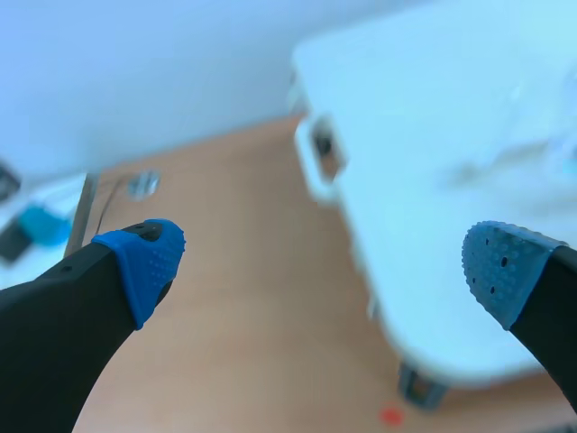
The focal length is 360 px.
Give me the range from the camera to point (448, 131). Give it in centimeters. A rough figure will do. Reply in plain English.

Depth: 39 cm.

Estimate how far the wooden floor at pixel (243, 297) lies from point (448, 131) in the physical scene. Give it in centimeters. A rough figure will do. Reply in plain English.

~37 cm

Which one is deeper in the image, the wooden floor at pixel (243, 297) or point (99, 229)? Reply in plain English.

The farther one is point (99, 229).

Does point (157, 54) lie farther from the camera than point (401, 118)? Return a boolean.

True

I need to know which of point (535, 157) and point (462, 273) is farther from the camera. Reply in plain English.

Point (535, 157), by depth.

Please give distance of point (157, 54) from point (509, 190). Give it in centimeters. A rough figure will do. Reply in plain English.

Around 66 cm.

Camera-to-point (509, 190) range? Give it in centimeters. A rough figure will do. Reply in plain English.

Around 33 cm.

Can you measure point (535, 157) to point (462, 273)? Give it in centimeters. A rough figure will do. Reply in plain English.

Best guess: 16 cm.

